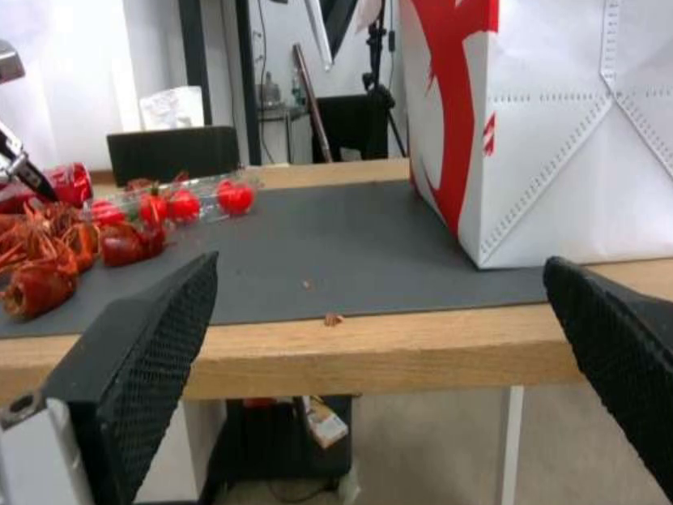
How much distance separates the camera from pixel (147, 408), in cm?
8.3 centimeters
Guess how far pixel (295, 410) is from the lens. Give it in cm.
138.9 centimeters
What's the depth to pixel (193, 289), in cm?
10.5 centimeters
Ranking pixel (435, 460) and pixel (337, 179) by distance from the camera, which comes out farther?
pixel (435, 460)
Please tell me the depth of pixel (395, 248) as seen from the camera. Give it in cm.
35.6 centimeters
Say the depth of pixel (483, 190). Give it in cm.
28.2 centimeters
